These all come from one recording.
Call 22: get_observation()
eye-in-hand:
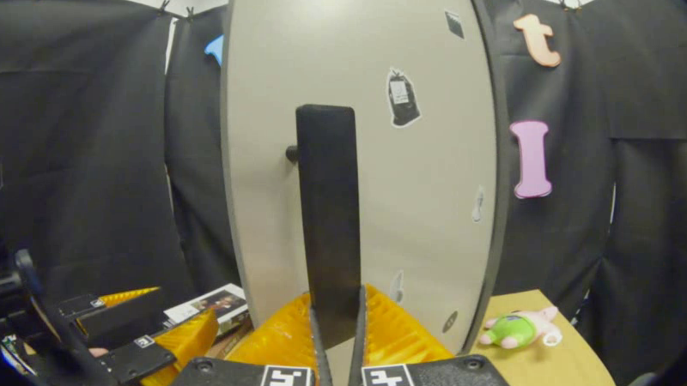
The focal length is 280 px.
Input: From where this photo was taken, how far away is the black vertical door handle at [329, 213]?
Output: Roughly 0.130 m
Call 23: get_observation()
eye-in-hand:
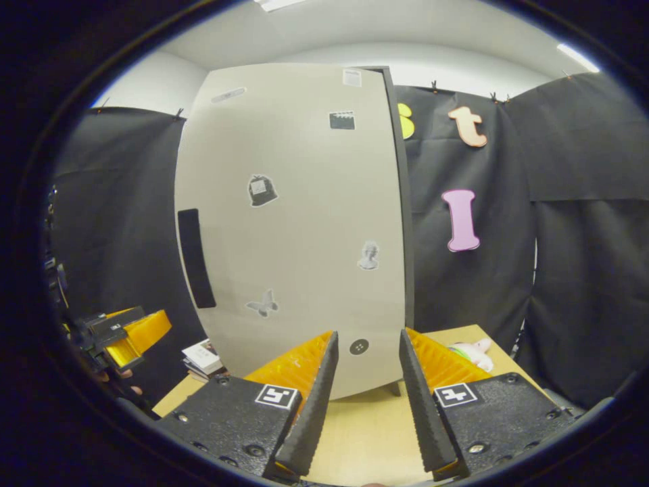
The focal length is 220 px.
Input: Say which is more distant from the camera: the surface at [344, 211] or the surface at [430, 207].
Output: The surface at [430, 207]
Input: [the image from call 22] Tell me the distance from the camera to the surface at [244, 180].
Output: Roughly 0.136 m
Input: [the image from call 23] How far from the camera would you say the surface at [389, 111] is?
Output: Roughly 0.335 m
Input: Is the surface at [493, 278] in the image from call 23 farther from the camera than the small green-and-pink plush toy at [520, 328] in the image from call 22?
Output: Yes
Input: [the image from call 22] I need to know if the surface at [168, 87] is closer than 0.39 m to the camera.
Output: No
